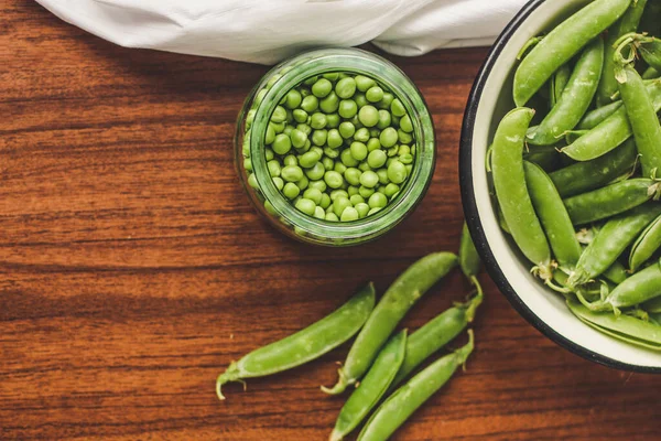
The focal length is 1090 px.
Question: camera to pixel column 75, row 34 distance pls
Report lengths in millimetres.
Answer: 489 mm.

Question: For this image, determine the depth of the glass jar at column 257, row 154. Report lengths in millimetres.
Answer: 453 mm.

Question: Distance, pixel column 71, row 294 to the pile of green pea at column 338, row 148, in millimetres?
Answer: 141 mm.

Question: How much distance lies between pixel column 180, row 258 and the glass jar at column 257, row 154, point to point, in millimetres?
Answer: 75 mm.

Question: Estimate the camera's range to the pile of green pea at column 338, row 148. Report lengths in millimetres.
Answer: 477 mm.

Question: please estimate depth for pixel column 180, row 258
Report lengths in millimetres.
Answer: 500 mm.

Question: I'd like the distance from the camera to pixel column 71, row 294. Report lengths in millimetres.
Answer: 502 mm.

